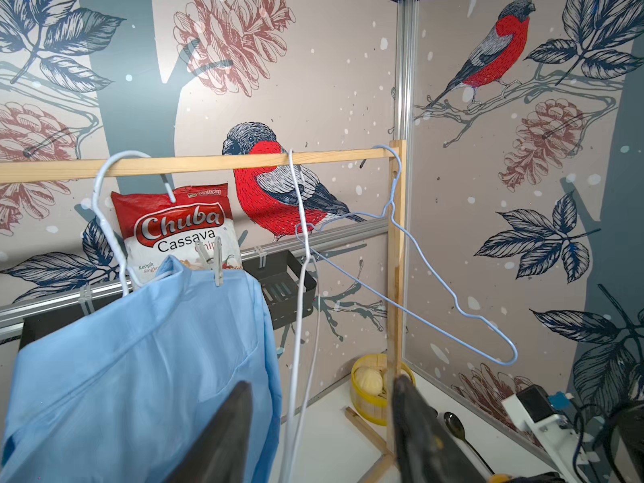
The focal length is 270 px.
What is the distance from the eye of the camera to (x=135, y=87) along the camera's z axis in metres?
0.422

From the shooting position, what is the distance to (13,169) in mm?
164

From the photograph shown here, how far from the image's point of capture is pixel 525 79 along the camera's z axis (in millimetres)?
535

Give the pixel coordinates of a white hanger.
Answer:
(95,208)

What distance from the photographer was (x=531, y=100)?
53.4cm

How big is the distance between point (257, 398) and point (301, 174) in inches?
16.93

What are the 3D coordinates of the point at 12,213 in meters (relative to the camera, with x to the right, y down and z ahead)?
(-0.434, -0.037, 0.370)

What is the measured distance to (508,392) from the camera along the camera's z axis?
68.6cm

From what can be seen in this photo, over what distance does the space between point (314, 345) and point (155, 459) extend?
1.845ft

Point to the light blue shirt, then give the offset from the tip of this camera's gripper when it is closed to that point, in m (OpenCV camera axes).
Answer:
(142, 376), offset (-0.135, 0.047, 0.109)

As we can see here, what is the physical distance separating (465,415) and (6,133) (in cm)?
99.8

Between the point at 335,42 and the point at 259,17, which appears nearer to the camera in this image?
the point at 259,17

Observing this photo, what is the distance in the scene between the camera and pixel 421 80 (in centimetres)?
70.3

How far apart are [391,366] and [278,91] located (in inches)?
21.95

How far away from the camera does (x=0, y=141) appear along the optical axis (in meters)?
0.349

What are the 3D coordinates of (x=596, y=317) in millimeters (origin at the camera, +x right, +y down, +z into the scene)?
(519, 135, 525)

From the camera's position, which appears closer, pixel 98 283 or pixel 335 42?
pixel 98 283

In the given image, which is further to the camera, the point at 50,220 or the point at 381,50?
the point at 381,50

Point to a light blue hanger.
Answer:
[453,298]

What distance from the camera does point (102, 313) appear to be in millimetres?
172
